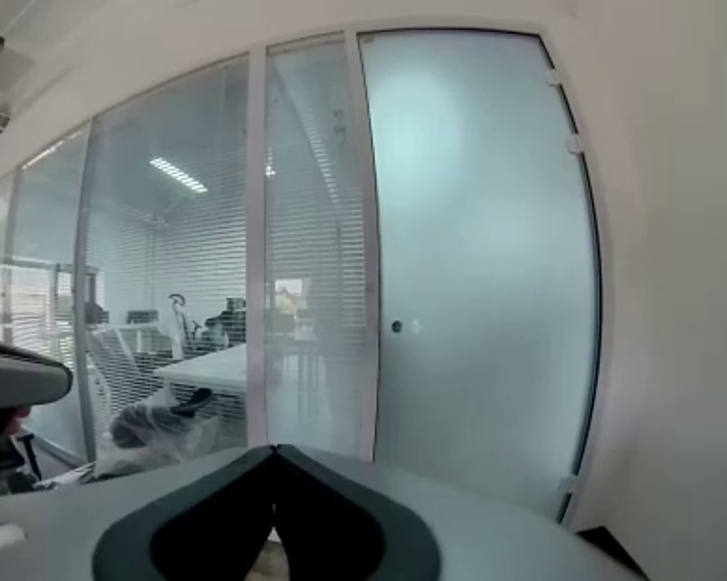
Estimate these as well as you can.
### How far is it from the spot at (186, 57) over to the spot at (162, 225), in millimetres?
Approximately 954 mm

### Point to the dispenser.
The camera can't see the dispenser from here.

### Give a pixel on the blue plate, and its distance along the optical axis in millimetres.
I don't see a blue plate.

### Give a pixel on the small knob, and its distance along the optical axis in millimetres.
(398, 325), 1013 mm

